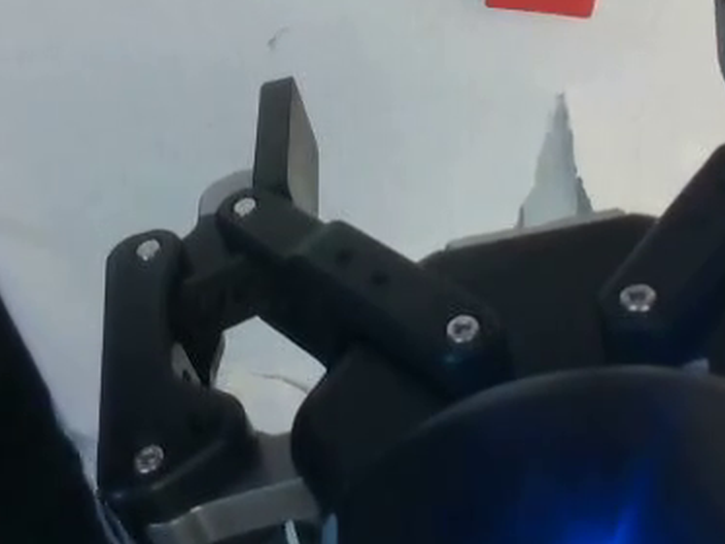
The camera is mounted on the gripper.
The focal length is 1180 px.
Comparing how far the surface at <24, 274> and the surface at <133, 41> are from the camera, the nearer is the surface at <133, 41>.
The z-distance from the camera to the surface at <496, 170> is 666 millimetres.
In camera coordinates, the surface at <644, 115> has a depth of 631 millimetres.
The estimated depth of the surface at <537, 65> from the camera is 613 millimetres.
Taking depth into account, the surface at <644, 115> and the surface at <133, 41> are 276 millimetres apart.
